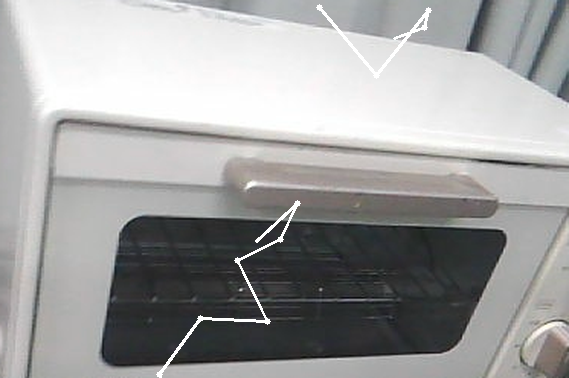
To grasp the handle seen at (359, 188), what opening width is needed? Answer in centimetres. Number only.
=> 2.1
